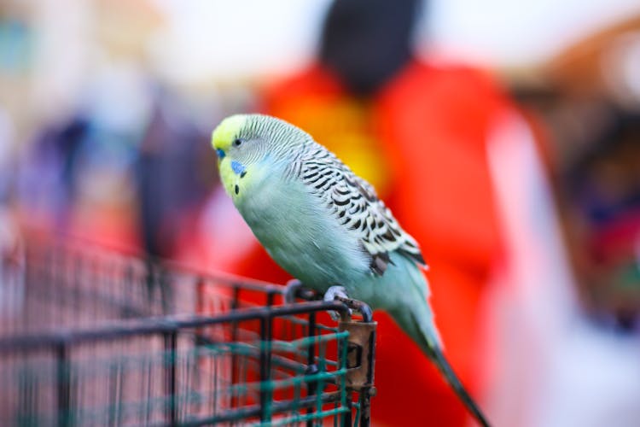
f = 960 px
Lengthwise, the rusty metal bracket comes in at around 3.0 cm.
The real-world width of the rusty metal bracket is close to 1.2 cm.
The estimated depth of the rusty metal bracket from the camera is 41.8 cm.
